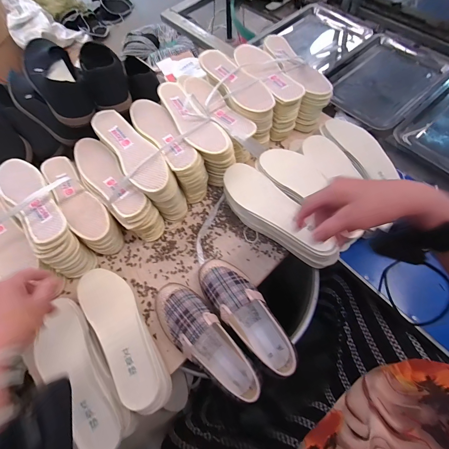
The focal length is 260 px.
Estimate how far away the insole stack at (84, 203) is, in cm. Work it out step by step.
Edges: (45, 160), (114, 254)
Physical span ≈ 25.3 cm
Span in the image = √((114 − 45)² + (254 − 160)²) = 117 px
Depth = focal length × physical span / span in the image = 260 × 25.3 / 117 = 56.2 cm
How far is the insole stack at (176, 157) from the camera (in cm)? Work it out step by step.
Edges: (134, 101), (204, 197)
Physical span ≈ 27.1 cm
Span in the image = √((204 − 134)² + (197 − 101)²) = 119 px
Depth = focal length × physical span / span in the image = 260 × 27.1 / 119 = 59.2 cm
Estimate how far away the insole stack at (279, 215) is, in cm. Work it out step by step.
Edges: (225, 171), (332, 264)
Physical span ≈ 28.6 cm
Span in the image = √((332 − 225)² + (264 − 171)²) = 142 px
Depth = focal length × physical span / span in the image = 260 × 28.6 / 142 = 52.4 cm
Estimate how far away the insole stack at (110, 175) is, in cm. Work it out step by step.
Edges: (78, 141), (156, 240)
Physical span ≈ 27.0 cm
Span in the image = √((156 − 78)² + (240 − 141)²) = 126 px
Depth = focal length × physical span / span in the image = 260 × 27.0 / 126 = 55.7 cm
